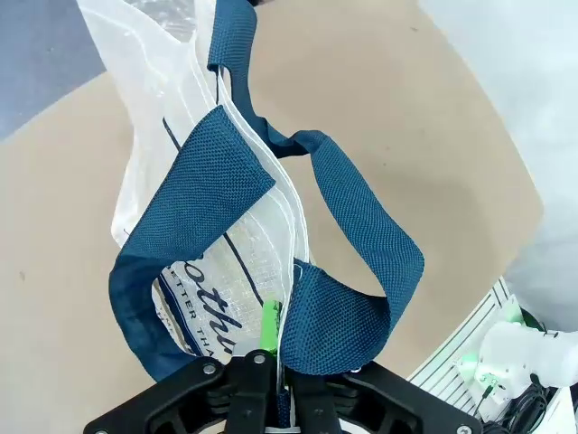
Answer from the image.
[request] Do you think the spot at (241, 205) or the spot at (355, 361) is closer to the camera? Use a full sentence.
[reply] Of the spot at (241, 205) and the spot at (355, 361), the shallower in depth is the spot at (355, 361).
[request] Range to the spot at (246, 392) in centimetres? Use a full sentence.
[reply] The z-distance from the camera to the spot at (246, 392) is 8.7cm.
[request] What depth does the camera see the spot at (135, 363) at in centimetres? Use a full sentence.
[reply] The spot at (135, 363) sits 33.7cm from the camera.
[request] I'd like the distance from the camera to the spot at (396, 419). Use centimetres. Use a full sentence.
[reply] The depth at the spot at (396, 419) is 8.4cm.
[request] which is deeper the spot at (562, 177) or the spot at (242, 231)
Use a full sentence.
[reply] Of the spot at (562, 177) and the spot at (242, 231), the one with the larger depth is the spot at (562, 177).
